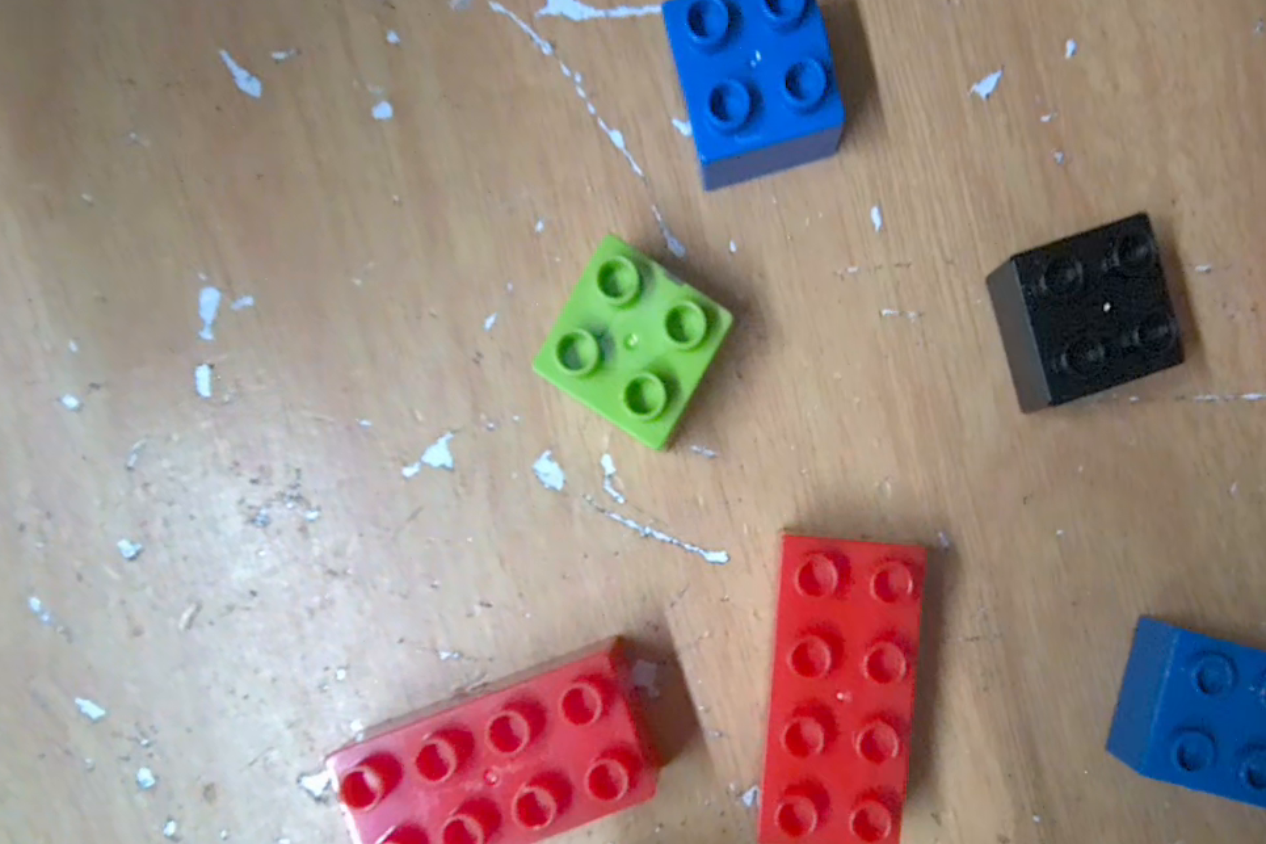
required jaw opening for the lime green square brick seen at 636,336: 1.2 inches.
